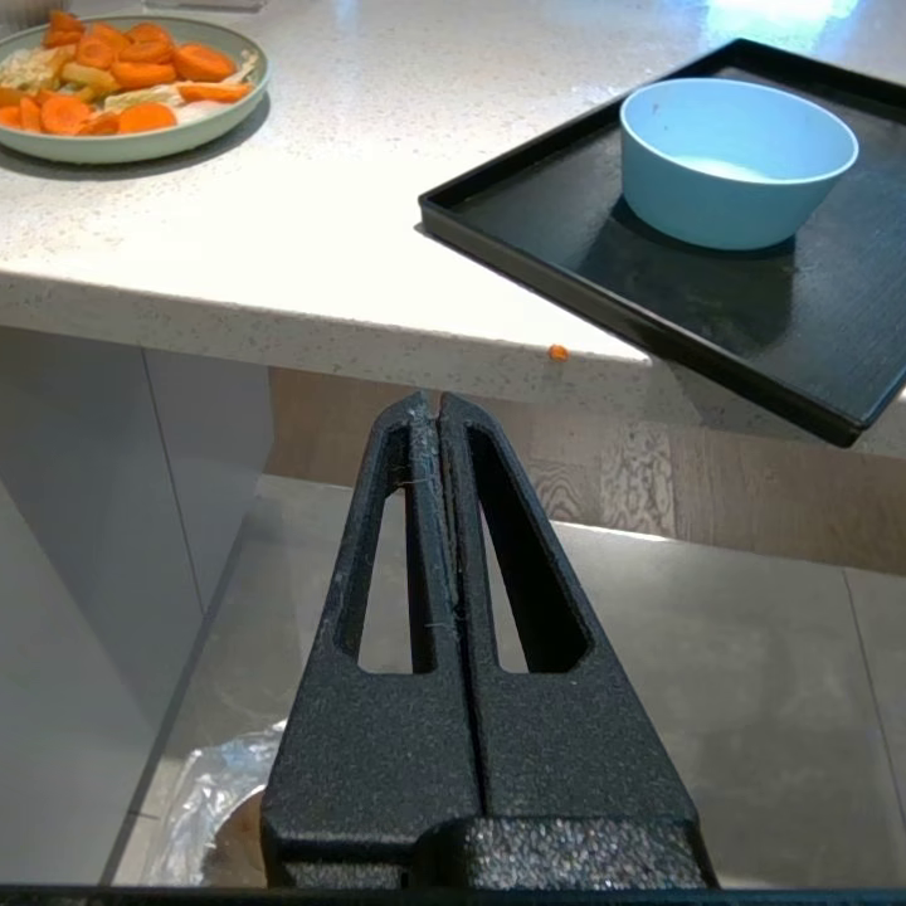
<question>What would you say the width of the dish is (centimeters)?</question>
<answer>approx. 11.3 centimetres</answer>
<question>please estimate depth for the dish
Answer in centimeters.</question>
<answer>approx. 47.4 centimetres</answer>
